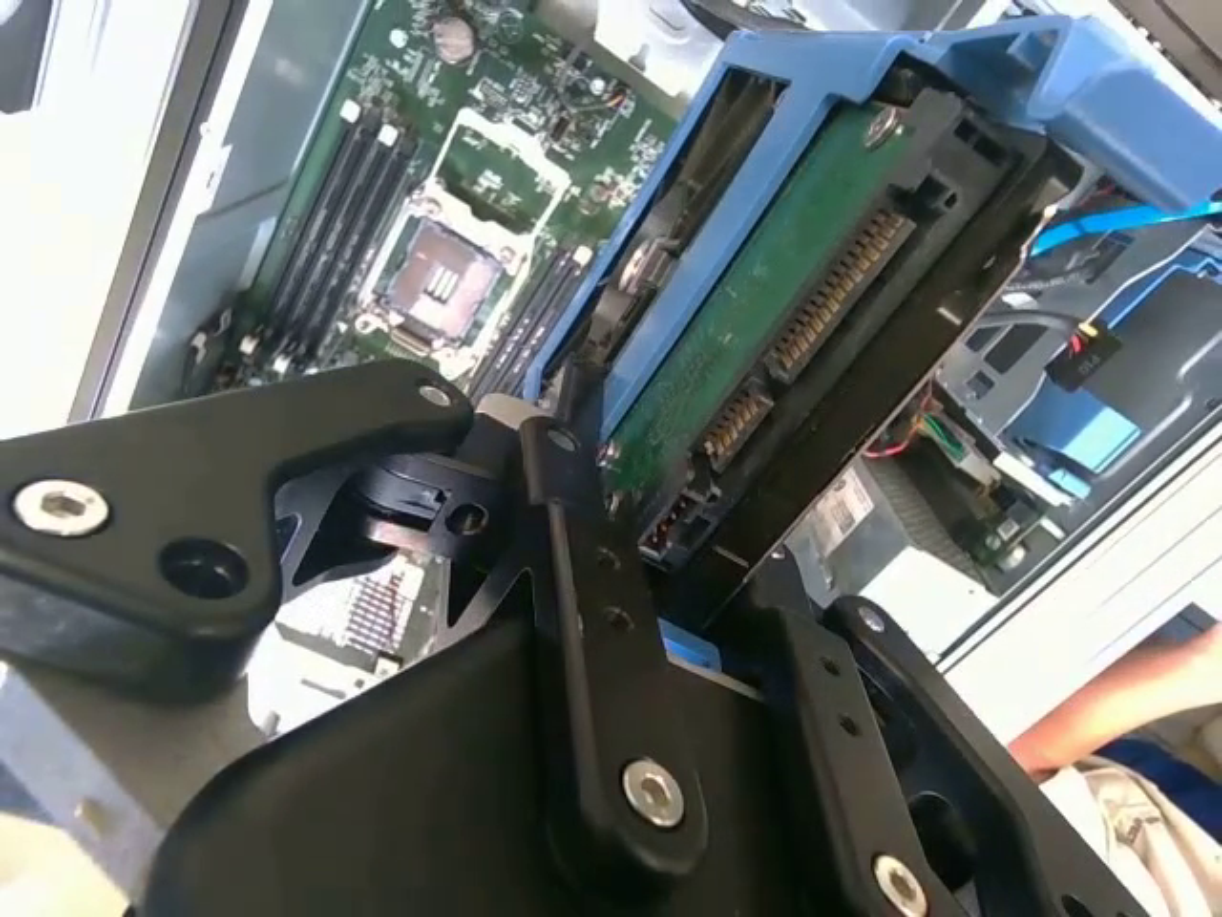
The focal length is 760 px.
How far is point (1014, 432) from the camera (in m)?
0.365
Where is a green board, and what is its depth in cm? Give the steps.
Location: (829, 191)
Opposite edges: (619, 492), (864, 146)
Apparent size = √((864 − 619)² + (492 − 146)²) = 424 px
Actual size ≈ 6.4 cm
Depth = focal length × actual size / apparent size = 760 × 6.4 / 424 = 11.5 cm
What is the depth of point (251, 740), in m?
0.065
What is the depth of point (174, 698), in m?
0.064
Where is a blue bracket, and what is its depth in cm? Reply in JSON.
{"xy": [1058, 77], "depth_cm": 7.8}
